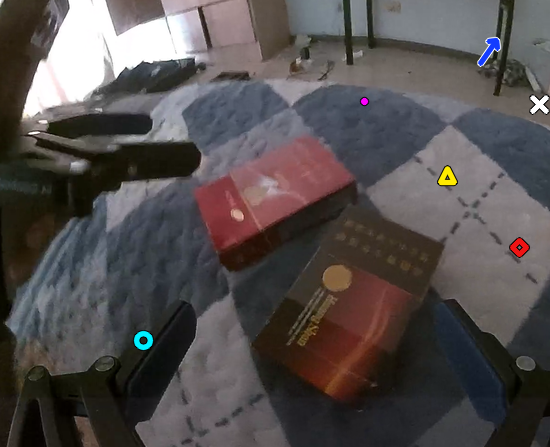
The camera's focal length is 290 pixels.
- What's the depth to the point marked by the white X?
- Measured from the camera, the point marked by the white X is 106.1 cm away.
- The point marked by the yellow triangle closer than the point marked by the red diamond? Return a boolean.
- False
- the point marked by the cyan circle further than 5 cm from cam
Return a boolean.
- True
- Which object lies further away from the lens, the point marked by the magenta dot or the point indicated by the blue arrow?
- Ranking the point marked by the magenta dot and the point indicated by the blue arrow by depth, the farther comes out as the point indicated by the blue arrow.
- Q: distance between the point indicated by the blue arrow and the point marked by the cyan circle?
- Measured point to point, the point indicated by the blue arrow and the point marked by the cyan circle are 215.3 cm apart.
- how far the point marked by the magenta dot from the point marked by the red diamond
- The point marked by the red diamond lies at a distance from the point marked by the magenta dot of about 21.8 cm.
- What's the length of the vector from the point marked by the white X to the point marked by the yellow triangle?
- The distance from the point marked by the white X to the point marked by the yellow triangle is 173.4 cm.
